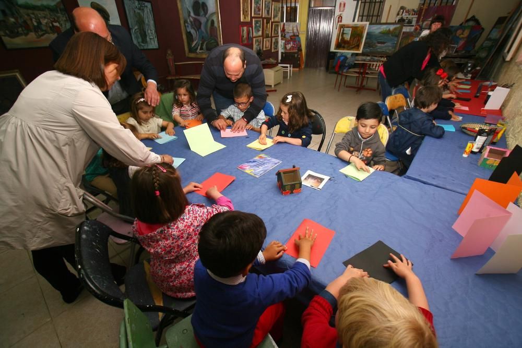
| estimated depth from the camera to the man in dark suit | 171.5 cm |
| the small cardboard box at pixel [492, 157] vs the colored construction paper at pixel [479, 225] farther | the small cardboard box |
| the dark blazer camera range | 172.4 cm |
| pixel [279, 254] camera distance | 87.8 cm |
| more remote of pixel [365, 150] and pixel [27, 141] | pixel [365, 150] |
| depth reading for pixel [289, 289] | 78.3 cm |
